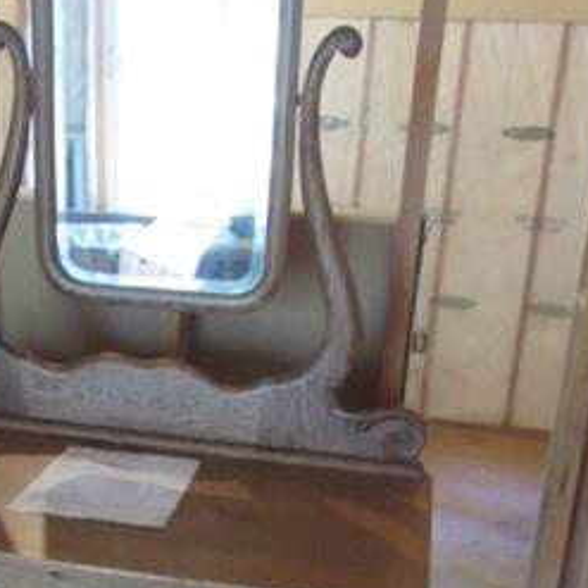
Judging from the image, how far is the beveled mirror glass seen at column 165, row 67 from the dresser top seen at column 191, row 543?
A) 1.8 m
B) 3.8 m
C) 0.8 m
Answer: C
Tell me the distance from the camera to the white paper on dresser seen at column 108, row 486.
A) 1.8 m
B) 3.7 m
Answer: A
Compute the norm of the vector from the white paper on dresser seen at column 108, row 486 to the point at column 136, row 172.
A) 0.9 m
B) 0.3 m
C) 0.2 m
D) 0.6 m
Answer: D
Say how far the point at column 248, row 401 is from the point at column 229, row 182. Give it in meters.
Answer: 0.4 m
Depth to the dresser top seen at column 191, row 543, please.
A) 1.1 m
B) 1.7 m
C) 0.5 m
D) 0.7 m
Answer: B
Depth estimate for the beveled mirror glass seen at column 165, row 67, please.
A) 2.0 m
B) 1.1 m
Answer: A
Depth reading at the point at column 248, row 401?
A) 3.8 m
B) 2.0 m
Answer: B
